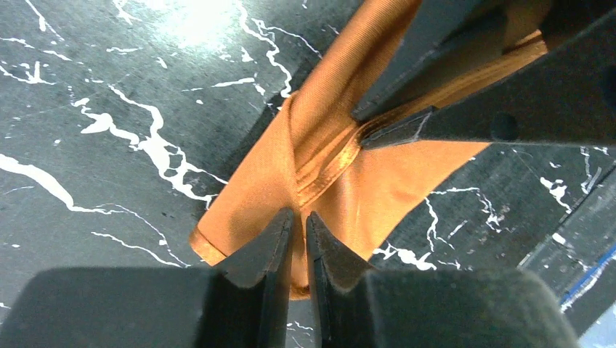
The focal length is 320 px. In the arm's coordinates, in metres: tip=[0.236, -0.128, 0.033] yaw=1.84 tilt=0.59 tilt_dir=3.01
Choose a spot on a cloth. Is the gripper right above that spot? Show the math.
Cloth: at (306, 170)
Going straight down, the gripper lands at: (287, 196)
Gap right in the image ≈ 0.007 m
Gap up in the image ≈ 0.018 m
Image right, in the arm's axes = (cos(yaw), sin(yaw)) = (cos(1.84), sin(1.84)) = (-0.266, 0.964)
Image up, in the arm's axes = (-sin(yaw), cos(yaw)) = (-0.964, -0.266)
Move = gap right × image right + gap up × image up = 0.007 × (-0.266, 0.964) + 0.018 × (-0.964, -0.266) = (-0.019, 0.002) m
New position = tip + move = (0.236, -0.128) + (-0.019, 0.002) = (0.217, -0.126) m
Distance to move = √((-0.019)² + 0.002²) = 0.019 m
Lined up (within 0.02 m)? 0.019 < 0.02, so yes
